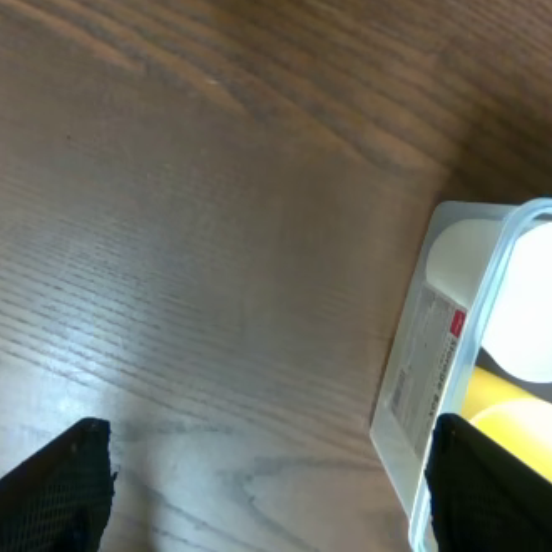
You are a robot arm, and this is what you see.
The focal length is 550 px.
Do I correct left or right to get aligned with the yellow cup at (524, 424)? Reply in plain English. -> That's right.
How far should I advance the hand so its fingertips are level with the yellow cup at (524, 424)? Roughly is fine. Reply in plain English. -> Roughly 0.13 m ahead of the tips.
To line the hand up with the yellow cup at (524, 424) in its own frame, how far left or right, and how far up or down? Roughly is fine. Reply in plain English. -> Go 0.13 m right and 0.12 m down.
